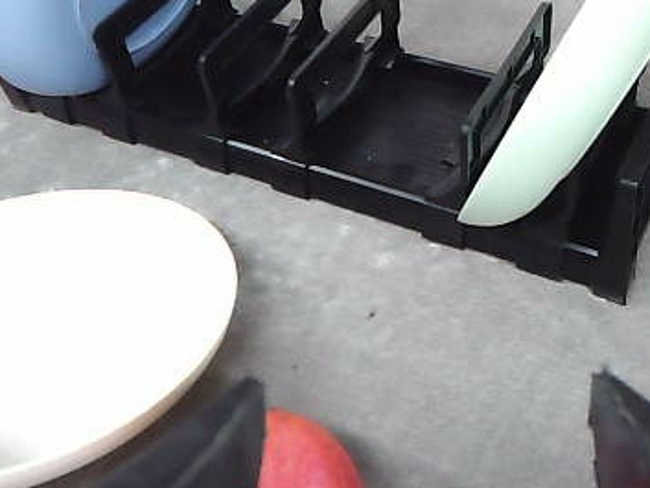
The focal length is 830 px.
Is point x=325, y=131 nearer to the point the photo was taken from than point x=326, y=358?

no

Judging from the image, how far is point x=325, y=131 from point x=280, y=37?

0.096 metres

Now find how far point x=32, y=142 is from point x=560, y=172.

0.346 metres

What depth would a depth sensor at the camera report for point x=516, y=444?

0.338 metres

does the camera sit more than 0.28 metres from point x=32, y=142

yes

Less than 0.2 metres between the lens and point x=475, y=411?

no

